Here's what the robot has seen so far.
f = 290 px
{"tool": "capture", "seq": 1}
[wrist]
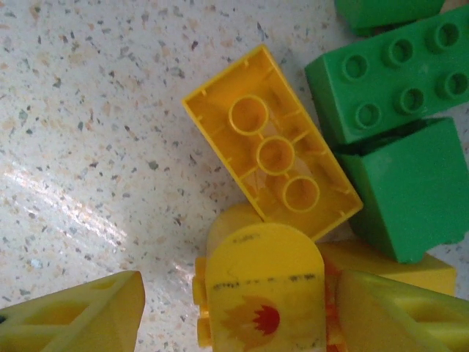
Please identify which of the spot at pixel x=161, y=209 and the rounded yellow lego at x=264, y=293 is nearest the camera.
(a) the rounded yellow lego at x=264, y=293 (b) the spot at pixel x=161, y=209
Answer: a
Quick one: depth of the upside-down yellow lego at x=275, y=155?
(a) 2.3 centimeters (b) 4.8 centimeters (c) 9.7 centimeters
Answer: c
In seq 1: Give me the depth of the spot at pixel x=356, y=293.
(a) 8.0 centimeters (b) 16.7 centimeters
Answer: a
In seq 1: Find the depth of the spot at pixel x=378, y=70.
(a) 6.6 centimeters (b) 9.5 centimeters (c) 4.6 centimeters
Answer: b
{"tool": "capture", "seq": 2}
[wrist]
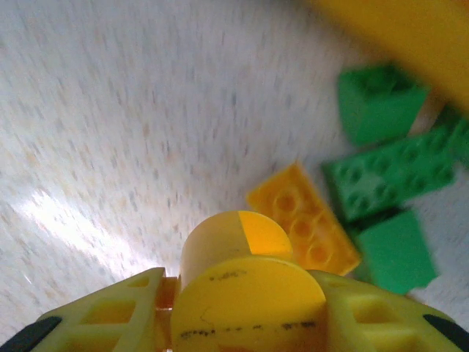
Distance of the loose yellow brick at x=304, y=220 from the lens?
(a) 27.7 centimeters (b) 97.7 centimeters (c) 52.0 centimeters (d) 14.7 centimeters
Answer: d
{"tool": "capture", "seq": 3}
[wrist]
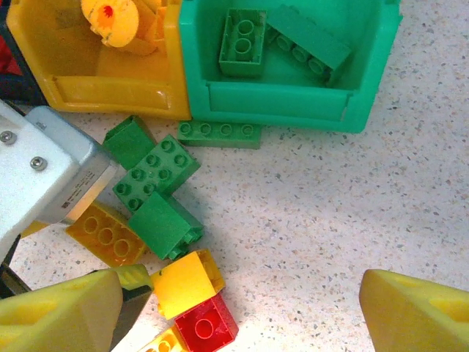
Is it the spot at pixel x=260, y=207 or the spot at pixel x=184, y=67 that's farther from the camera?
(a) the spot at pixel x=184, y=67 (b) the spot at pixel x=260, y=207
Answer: b
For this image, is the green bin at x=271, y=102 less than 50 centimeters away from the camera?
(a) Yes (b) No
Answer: a
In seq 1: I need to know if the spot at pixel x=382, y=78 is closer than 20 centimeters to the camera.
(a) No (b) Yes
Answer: b
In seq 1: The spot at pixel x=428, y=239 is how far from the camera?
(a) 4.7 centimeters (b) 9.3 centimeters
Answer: b
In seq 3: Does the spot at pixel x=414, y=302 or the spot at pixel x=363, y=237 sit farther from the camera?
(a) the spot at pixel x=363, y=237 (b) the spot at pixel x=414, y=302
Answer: a
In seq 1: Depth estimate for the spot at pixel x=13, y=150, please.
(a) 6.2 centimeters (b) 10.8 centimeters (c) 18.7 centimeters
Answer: b
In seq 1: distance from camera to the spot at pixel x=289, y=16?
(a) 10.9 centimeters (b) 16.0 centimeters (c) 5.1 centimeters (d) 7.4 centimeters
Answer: a
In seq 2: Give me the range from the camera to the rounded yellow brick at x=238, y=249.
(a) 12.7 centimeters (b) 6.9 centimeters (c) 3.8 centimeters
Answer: b
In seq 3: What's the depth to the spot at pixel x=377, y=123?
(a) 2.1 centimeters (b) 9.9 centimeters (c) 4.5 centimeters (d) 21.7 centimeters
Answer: d
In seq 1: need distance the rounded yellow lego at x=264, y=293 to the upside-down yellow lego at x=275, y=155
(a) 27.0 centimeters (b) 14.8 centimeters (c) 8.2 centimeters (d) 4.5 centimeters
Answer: d
